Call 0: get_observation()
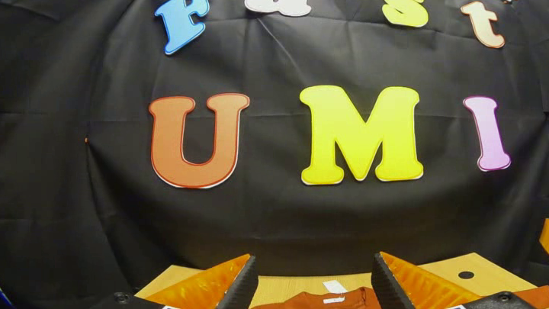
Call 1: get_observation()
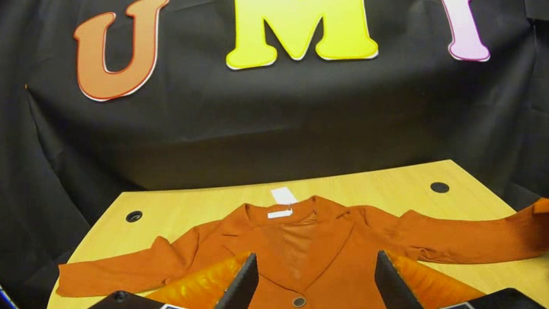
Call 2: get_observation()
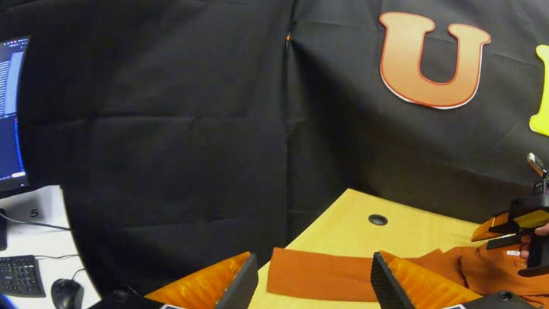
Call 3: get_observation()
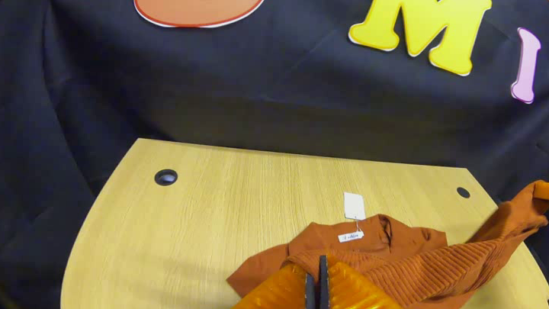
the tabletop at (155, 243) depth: 39.7 cm
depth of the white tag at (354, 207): 52.5 cm
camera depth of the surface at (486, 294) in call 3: 28.2 cm
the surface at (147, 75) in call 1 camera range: 52.8 cm
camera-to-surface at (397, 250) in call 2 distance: 44.6 cm
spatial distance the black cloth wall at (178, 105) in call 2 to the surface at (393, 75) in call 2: 56.2 cm
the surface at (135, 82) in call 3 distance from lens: 44.0 cm
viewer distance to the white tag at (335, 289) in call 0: 58.4 cm
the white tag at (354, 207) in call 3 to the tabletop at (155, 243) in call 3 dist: 43.7 cm
